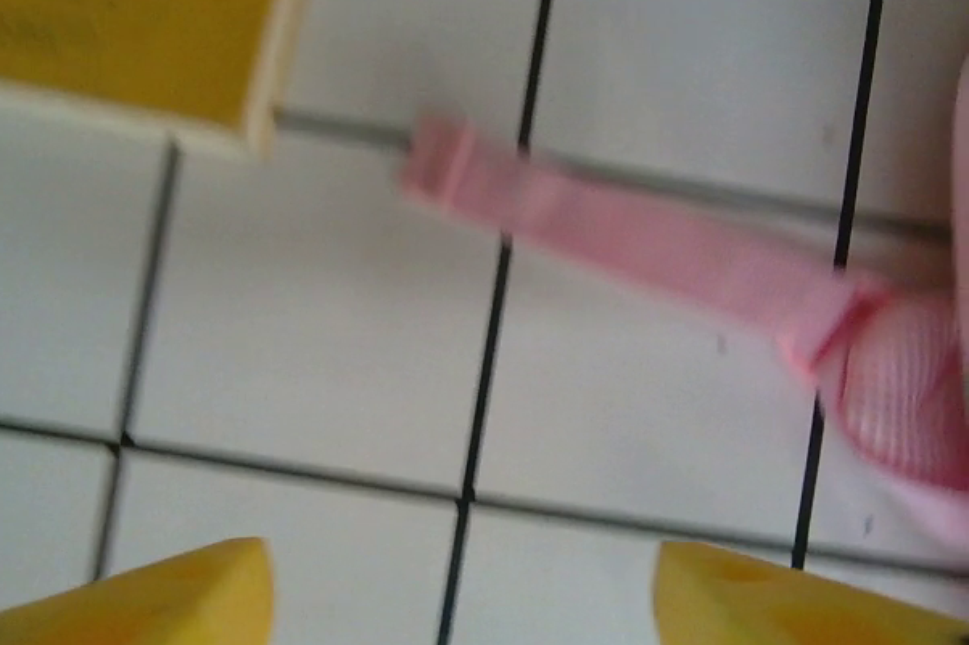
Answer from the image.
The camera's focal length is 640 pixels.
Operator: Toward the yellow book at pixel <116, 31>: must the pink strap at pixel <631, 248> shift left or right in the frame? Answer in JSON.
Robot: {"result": "left"}
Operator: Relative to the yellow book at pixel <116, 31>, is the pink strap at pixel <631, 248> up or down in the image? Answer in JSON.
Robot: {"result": "down"}
